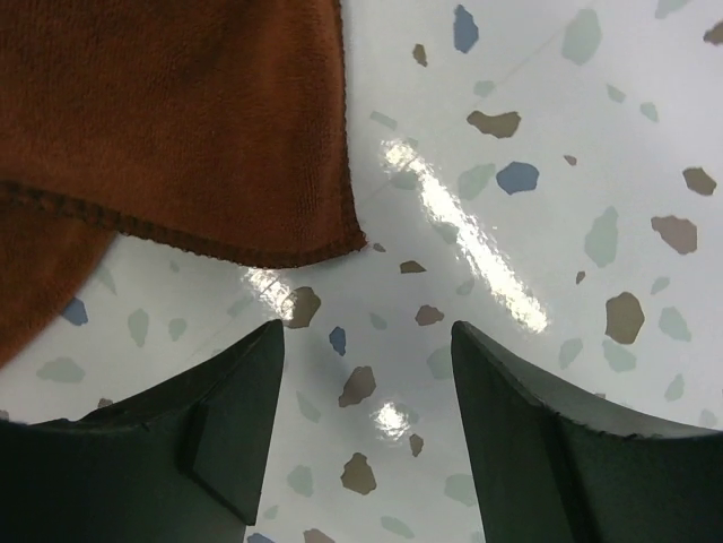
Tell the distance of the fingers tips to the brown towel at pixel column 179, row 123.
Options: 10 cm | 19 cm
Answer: 10 cm
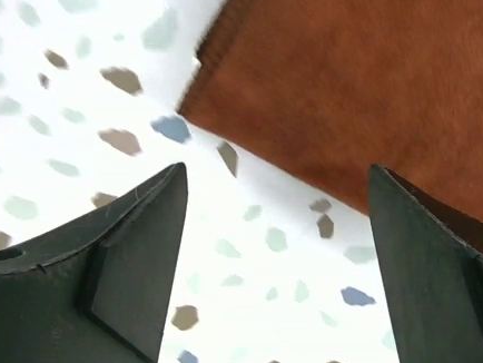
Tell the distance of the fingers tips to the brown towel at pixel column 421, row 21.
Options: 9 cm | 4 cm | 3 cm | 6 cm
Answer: 9 cm
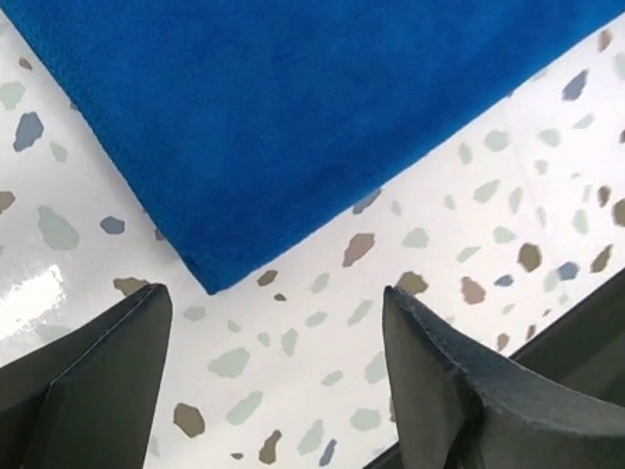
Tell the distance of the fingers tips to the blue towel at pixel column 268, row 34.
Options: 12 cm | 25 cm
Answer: 12 cm
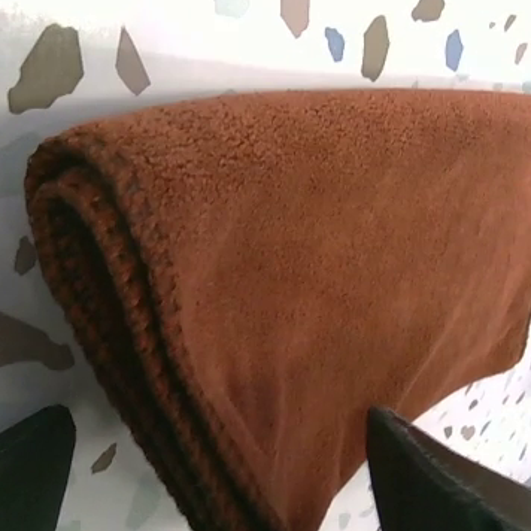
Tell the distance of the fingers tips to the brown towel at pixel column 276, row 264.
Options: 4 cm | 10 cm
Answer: 4 cm
